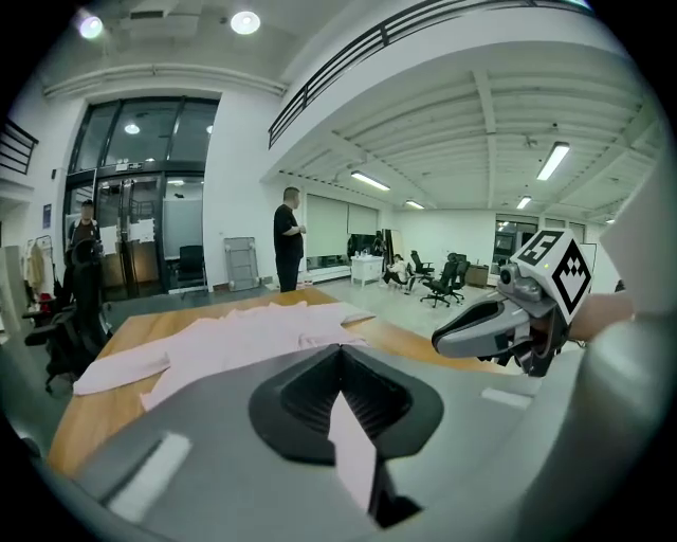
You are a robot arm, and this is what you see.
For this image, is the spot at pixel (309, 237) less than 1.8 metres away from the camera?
Nope.

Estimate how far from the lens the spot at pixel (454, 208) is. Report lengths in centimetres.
473 centimetres.

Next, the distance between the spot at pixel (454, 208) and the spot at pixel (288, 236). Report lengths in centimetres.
590 centimetres.

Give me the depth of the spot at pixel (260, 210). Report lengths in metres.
3.26 metres.

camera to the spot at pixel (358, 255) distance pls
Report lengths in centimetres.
475 centimetres.

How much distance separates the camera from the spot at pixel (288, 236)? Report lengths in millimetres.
1625 millimetres.

